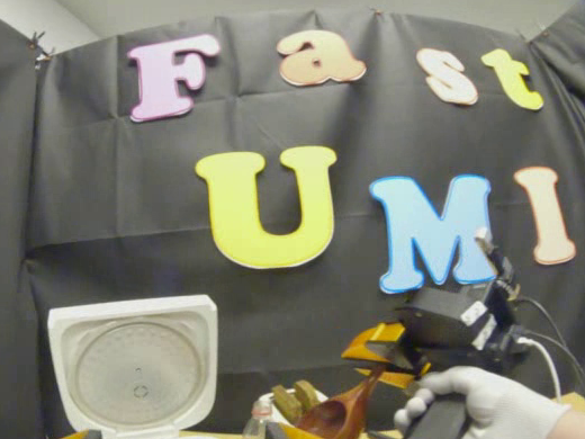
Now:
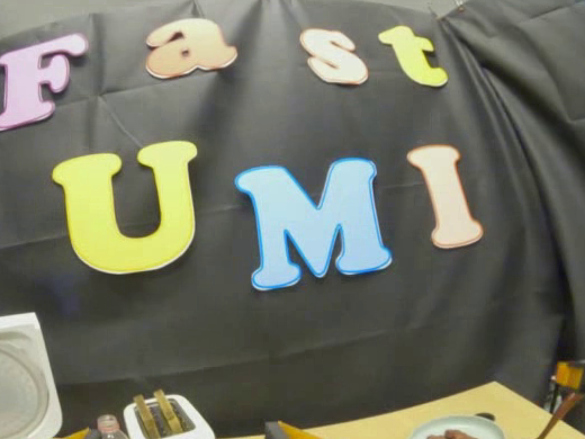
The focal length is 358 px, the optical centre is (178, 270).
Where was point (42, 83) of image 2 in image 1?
[178, 80]
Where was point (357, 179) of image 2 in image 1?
[474, 194]
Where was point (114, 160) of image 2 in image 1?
[258, 159]
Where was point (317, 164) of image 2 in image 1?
[440, 178]
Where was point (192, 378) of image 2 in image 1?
[318, 374]
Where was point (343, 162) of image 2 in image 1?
[462, 178]
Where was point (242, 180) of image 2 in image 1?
[375, 188]
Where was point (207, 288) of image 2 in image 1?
[339, 288]
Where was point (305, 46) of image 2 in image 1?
[422, 65]
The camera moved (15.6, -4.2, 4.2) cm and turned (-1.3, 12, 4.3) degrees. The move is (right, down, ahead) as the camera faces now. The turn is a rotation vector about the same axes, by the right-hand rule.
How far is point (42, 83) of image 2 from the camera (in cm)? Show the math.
In image 1: (178, 80)
Lens distortion: too large to triangulate
Depth by eye ≈ 87.5 cm
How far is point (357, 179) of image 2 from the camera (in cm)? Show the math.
In image 1: (474, 194)
Lens distortion: too large to triangulate
Depth by eye ≈ 80.0 cm
